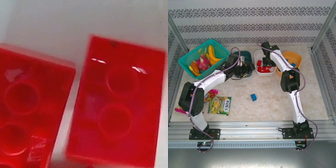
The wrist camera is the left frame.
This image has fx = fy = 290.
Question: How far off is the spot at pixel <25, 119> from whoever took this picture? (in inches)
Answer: 4.2

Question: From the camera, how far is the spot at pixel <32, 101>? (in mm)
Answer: 105

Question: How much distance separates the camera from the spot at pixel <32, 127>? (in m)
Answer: 0.107

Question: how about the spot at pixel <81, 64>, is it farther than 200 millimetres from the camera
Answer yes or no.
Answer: no

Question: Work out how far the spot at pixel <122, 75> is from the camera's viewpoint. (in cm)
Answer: 11.1

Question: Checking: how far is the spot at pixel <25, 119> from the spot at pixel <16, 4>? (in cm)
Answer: 4.8

